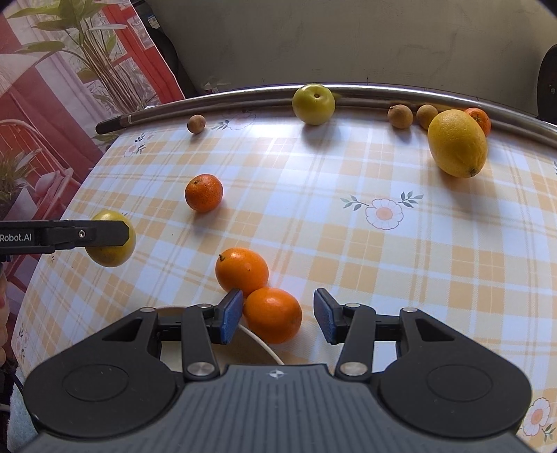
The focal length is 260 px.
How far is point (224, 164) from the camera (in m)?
0.283
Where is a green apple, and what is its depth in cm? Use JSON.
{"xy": [313, 104], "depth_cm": 24.7}
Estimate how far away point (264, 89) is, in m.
0.310
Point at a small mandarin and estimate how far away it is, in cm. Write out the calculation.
Location: (203, 192)
Opposite edges: (188, 205), (219, 180)
Size in pixels = √((219 − 188)² + (205 − 180)²) = 40 px
True size ≈ 3.7 cm
Distance = focal length × true size / size in pixels = 260 × 3.7 / 40 = 24.1 cm
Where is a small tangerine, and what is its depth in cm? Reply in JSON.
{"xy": [480, 119], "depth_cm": 18.4}
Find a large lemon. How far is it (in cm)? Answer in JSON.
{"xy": [457, 142], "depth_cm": 16.1}
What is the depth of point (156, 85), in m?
0.749
